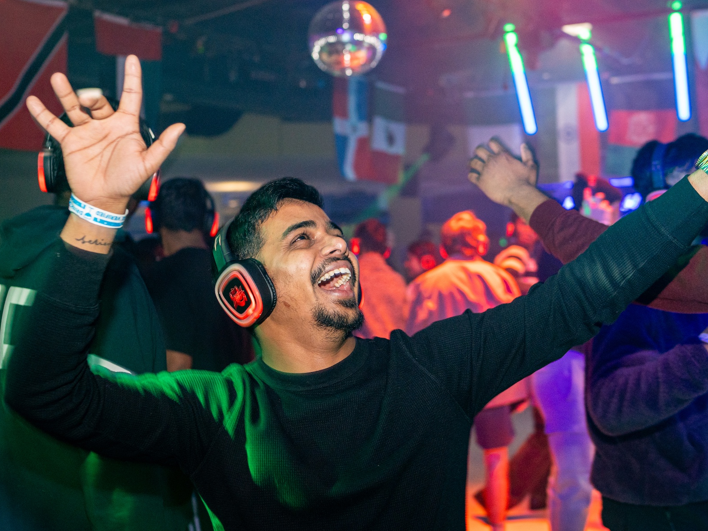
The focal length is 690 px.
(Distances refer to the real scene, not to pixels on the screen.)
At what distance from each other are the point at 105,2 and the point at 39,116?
606cm

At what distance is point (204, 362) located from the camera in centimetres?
292

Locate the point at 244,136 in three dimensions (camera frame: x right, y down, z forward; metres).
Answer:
(-1.67, -1.99, 10.75)

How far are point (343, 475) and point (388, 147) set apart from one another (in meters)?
7.93

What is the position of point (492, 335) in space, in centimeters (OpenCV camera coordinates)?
(31, 15, 151)

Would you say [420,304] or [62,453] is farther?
[420,304]

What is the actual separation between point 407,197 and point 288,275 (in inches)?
505

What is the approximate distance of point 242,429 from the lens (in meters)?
1.46

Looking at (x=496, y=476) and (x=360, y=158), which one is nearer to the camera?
(x=496, y=476)

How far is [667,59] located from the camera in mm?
10165

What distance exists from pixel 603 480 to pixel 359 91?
709cm

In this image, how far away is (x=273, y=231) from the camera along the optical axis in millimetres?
1621

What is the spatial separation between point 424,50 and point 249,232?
8460 millimetres

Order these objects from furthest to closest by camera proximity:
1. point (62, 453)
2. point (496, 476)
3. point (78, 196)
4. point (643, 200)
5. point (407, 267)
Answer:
point (407, 267) > point (496, 476) > point (643, 200) > point (62, 453) > point (78, 196)

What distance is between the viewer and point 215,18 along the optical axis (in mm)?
7687

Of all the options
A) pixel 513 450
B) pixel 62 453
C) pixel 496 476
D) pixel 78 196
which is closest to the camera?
pixel 78 196

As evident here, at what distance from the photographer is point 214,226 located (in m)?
3.41

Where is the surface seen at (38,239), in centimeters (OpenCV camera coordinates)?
(-87, -7, 201)

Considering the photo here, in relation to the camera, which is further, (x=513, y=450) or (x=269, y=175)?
(x=269, y=175)

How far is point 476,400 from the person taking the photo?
154 centimetres

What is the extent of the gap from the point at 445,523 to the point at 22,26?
18.9ft

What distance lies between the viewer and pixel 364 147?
8724 millimetres

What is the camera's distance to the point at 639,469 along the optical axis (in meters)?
2.05
